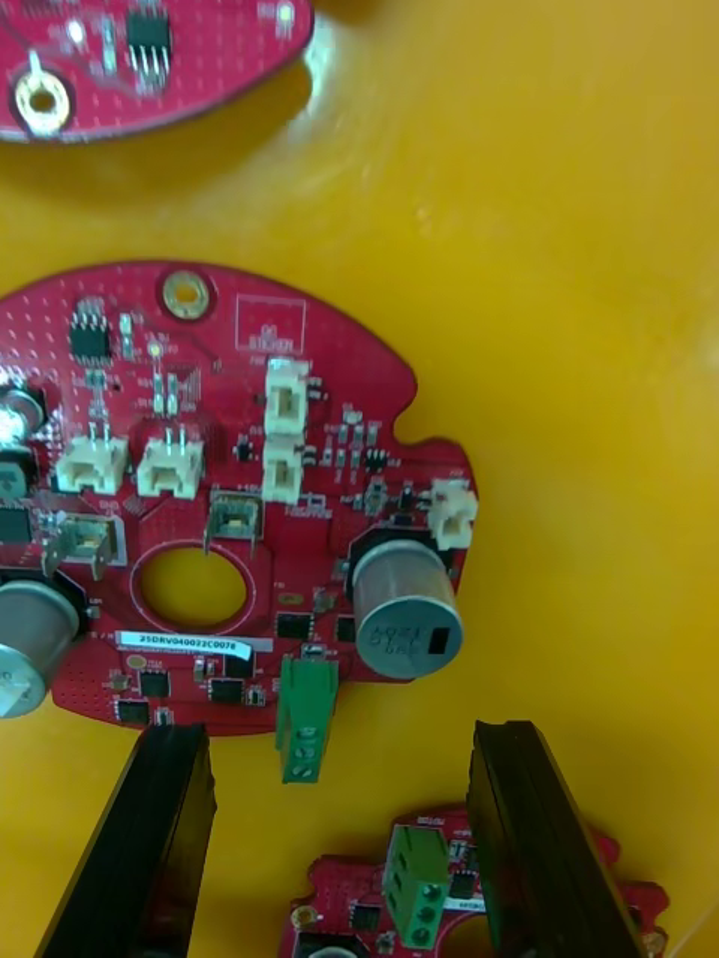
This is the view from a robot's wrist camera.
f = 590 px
- How much does the green connector at (304, 717) measure along its longest side in inches? Digits only.
= 0.9
- What's the depth of the red circuit board at (225, 494) in this frame in inches? Digits only.
= 3.6
- Using depth, how far is the green connector at (304, 717) from the red circuit board at (225, 494) in inches? Digits only.
= 1.6
